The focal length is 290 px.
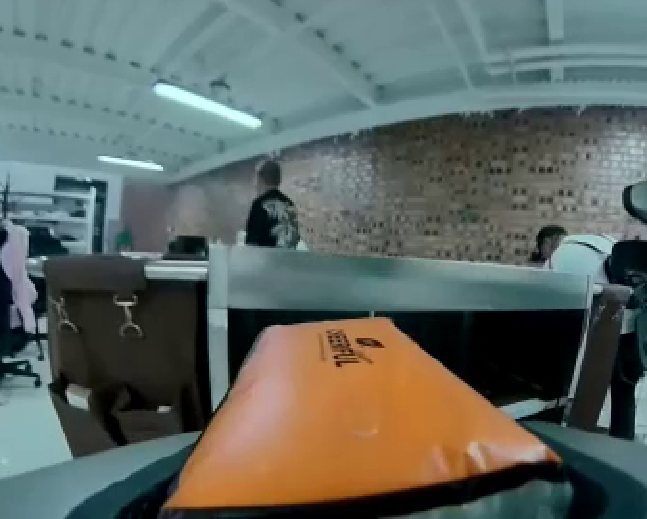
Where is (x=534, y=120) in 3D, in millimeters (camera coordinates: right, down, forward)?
(1694, -1207, 1907)

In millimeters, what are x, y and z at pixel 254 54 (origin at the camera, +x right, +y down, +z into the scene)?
(-680, -1864, 2406)

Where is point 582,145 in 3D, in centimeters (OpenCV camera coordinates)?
(196.5, -95.3, 165.5)

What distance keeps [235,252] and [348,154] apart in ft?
10.04

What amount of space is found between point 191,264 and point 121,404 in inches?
8.97

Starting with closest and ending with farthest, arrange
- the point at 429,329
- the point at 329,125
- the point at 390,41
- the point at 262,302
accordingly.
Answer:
the point at 262,302 → the point at 429,329 → the point at 390,41 → the point at 329,125

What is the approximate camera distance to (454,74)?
92.49 inches

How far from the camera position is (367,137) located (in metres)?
3.02

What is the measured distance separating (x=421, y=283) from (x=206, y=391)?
36.8 cm

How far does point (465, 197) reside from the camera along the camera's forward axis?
2.30 meters

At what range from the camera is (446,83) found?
2429 mm

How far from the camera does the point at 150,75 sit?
275.2cm

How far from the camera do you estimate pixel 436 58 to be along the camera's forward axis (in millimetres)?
2192

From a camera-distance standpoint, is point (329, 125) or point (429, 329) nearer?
point (429, 329)

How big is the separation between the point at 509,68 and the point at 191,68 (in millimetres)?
2995

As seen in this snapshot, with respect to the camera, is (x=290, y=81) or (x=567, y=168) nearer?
(x=567, y=168)

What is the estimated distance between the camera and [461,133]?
2340 mm

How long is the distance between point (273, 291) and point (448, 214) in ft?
7.79

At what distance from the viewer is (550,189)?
183.3 cm

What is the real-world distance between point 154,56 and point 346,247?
2807 millimetres

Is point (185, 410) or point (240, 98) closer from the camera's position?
point (185, 410)

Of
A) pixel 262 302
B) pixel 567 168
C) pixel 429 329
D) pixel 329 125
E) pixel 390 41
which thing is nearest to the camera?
pixel 262 302

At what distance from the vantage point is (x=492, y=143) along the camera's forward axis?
7.052 ft
